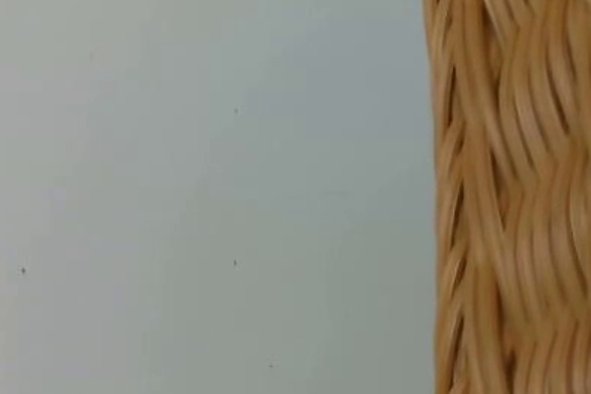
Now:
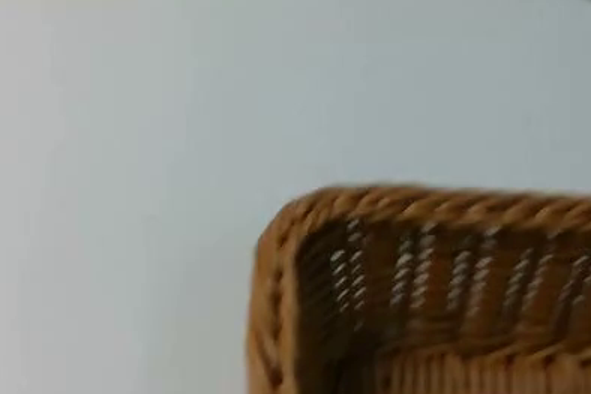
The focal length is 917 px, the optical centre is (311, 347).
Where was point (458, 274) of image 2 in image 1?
out of view
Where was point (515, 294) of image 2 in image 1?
out of view
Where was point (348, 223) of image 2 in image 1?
out of view
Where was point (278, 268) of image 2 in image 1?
out of view
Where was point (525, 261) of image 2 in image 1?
out of view
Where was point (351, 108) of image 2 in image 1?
out of view
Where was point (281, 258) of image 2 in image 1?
out of view
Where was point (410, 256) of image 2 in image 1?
out of view
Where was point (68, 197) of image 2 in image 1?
out of view
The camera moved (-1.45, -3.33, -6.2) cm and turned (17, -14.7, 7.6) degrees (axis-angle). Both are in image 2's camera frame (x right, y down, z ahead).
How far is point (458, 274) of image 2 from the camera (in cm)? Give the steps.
Match in image 1: out of view, so can't triangulate
Estimated depth ≈ 34.5 cm
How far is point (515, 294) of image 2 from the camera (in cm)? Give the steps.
Match in image 1: out of view, so can't triangulate
Estimated depth ≈ 35.4 cm
